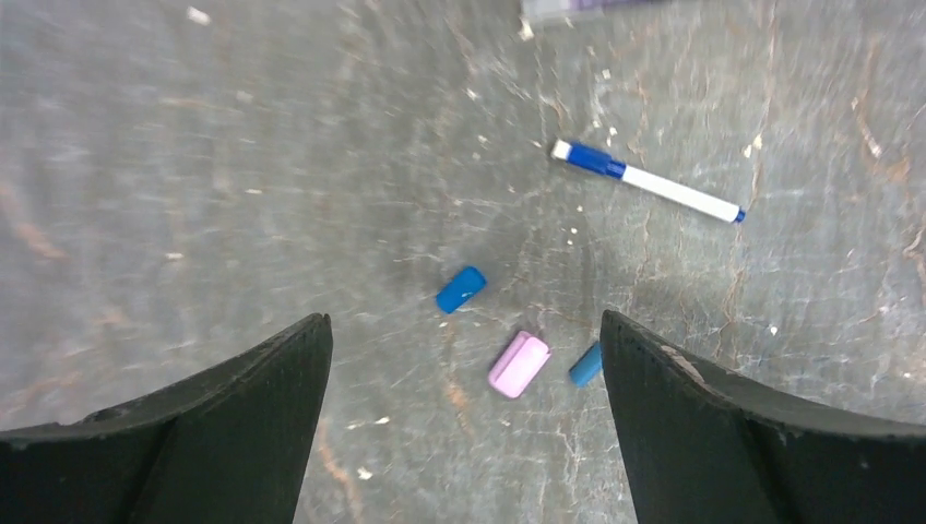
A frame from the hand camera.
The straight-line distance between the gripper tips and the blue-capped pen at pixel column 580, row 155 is 15.0 centimeters.
